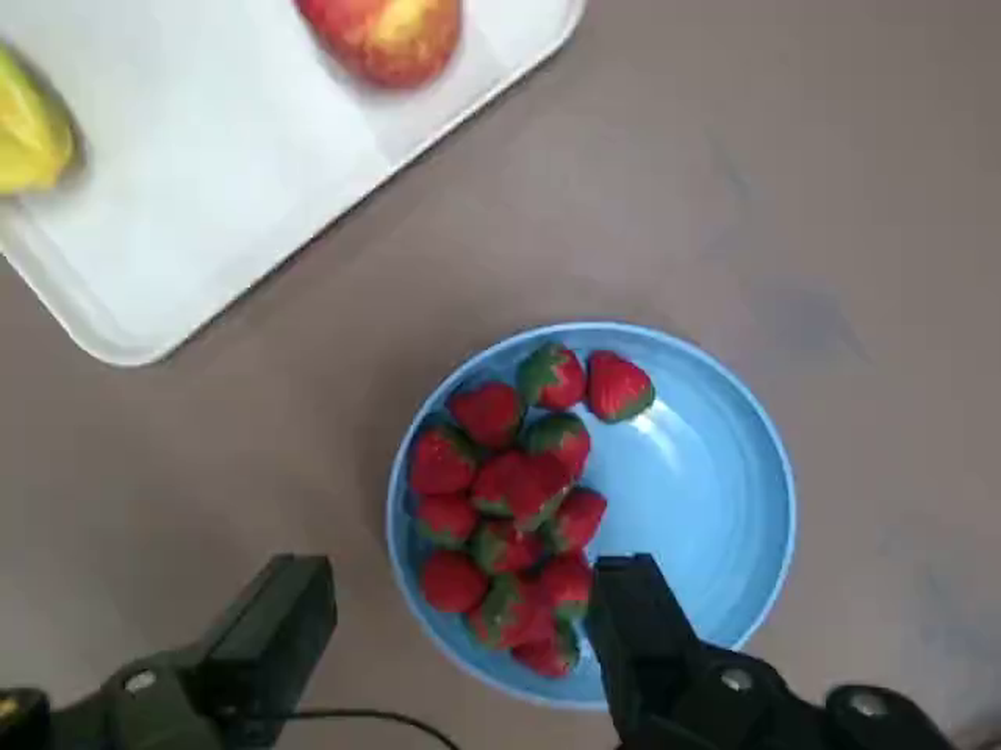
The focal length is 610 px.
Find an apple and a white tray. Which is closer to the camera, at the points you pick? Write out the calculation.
Apple: pixel (382, 33), depth: about 24.1 cm
White tray: pixel (236, 203), depth: about 29.7 cm
Compare the depths: 24.1 < 29.7
Closer to the camera: apple
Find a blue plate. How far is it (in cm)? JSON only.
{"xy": [737, 469], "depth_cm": 30.3}
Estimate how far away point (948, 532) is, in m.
0.313
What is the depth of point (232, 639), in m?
0.101
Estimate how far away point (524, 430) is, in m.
0.296
